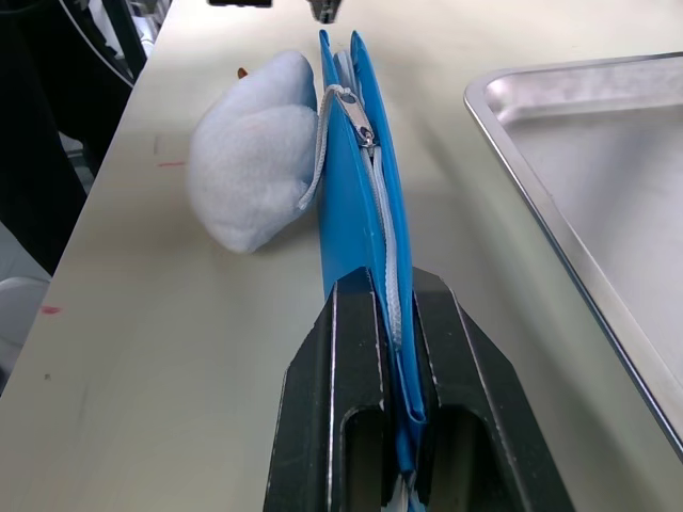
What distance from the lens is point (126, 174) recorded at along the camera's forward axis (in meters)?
0.252

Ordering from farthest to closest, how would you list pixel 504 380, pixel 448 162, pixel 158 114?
pixel 158 114, pixel 448 162, pixel 504 380

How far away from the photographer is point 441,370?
62mm

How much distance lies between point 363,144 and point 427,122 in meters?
0.185

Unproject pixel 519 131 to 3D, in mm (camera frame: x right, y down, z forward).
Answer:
(112, -77, 264)

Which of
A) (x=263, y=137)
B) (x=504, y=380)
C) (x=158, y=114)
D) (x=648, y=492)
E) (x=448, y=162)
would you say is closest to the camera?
(x=504, y=380)

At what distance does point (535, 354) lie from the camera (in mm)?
152

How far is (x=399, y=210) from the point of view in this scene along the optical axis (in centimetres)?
8.5

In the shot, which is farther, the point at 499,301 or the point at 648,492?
the point at 499,301

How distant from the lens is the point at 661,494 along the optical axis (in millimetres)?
121

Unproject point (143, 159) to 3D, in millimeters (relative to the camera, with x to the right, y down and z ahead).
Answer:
(-127, -59, 264)

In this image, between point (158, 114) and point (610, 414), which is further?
point (158, 114)

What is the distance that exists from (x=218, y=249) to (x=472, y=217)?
124 millimetres

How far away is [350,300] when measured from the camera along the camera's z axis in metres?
0.074

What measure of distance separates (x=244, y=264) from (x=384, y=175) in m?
0.109

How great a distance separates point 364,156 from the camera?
0.106 meters

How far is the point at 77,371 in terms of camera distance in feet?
0.514

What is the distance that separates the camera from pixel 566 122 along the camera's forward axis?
0.896 ft

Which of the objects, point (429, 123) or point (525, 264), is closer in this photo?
point (525, 264)

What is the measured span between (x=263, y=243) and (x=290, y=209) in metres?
0.034

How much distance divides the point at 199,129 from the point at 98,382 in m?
0.107

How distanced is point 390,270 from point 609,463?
0.354ft

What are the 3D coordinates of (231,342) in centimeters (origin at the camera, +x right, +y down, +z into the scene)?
(-4.4, 3.5, 16.1)
